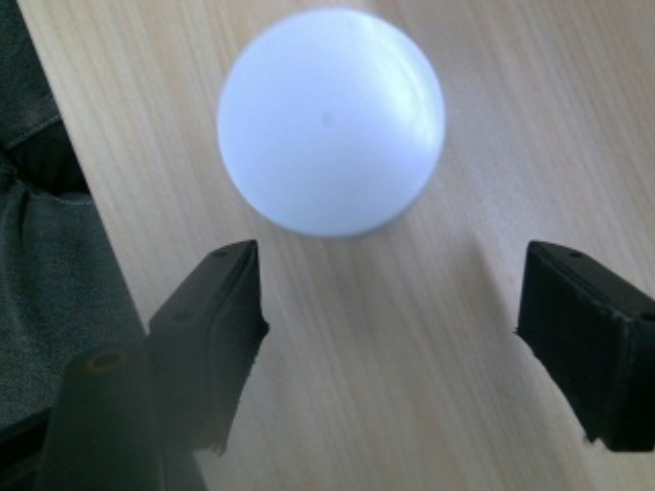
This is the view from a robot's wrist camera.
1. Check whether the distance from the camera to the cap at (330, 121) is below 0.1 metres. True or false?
true
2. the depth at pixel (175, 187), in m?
0.140 metres
